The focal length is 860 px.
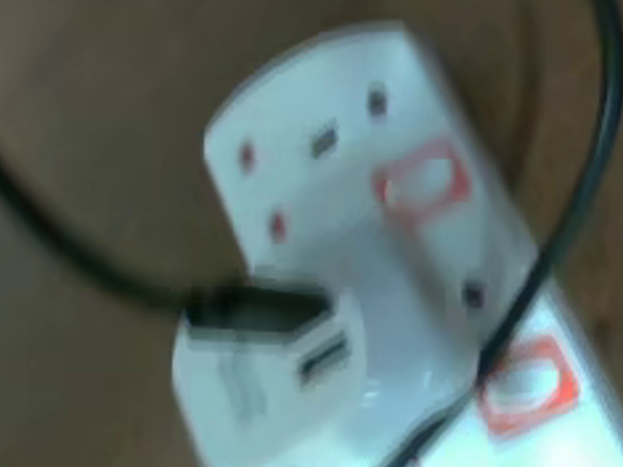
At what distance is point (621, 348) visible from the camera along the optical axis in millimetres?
200

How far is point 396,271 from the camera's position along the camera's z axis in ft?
0.568

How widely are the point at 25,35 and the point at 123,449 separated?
0.163 m

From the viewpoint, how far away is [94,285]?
0.300 metres

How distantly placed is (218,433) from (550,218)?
97 millimetres

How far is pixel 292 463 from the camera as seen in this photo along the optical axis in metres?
0.179

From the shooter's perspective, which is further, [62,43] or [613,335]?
[62,43]

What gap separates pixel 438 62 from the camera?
238mm

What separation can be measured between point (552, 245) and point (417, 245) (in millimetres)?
32

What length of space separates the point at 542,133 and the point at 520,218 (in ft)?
0.077

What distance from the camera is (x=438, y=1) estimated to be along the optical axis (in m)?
0.240

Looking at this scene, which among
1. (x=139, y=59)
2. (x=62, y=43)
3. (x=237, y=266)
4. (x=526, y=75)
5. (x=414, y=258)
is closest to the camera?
(x=414, y=258)

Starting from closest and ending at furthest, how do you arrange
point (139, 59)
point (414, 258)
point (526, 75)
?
point (414, 258) < point (526, 75) < point (139, 59)

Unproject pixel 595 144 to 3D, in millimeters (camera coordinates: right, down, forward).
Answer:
(70, -22, 206)

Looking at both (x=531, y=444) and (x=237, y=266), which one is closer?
(x=531, y=444)

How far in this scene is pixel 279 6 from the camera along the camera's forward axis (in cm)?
27.3

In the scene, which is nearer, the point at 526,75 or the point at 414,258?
the point at 414,258

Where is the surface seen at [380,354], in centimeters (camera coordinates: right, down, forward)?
(1.4, 2.4, 16.9)

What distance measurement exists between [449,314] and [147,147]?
0.151 meters

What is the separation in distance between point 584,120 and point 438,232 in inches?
1.92

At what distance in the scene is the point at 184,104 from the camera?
0.952 feet

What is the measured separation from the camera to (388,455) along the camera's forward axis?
0.196 meters

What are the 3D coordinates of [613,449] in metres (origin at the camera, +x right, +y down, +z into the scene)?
(0.064, 0.046, 0.177)
